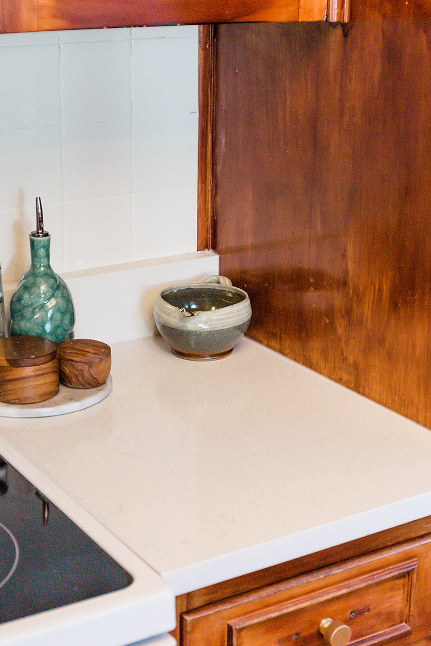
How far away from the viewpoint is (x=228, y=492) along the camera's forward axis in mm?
1146

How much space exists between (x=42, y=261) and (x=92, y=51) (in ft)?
1.17

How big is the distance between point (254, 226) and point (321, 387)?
12.1 inches

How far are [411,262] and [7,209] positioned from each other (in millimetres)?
641

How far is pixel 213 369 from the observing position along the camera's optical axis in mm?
1513

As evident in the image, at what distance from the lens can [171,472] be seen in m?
1.19

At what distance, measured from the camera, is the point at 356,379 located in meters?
1.41

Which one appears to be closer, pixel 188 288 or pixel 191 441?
pixel 191 441

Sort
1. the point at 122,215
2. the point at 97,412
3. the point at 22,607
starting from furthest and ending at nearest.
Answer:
the point at 122,215 > the point at 97,412 > the point at 22,607

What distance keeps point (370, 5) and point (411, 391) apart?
535 mm

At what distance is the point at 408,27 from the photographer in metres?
1.20

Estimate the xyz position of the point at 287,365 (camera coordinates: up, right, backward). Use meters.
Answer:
(-0.07, 0.12, -1.53)

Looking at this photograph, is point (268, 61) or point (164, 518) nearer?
point (164, 518)

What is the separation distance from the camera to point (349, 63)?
1310mm

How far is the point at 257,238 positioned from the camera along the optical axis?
5.17ft

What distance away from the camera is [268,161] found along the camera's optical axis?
1.51 meters

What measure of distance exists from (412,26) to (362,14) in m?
0.10

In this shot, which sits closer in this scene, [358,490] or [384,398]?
[358,490]

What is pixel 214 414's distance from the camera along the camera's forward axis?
4.46ft

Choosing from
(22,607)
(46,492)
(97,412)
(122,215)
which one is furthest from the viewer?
(122,215)

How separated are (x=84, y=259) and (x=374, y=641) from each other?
775 mm

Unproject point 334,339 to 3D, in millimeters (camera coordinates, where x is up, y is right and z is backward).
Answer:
(-25, 184, -1443)

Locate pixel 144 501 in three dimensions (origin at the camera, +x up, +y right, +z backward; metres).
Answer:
(-0.21, -0.08, -1.12)
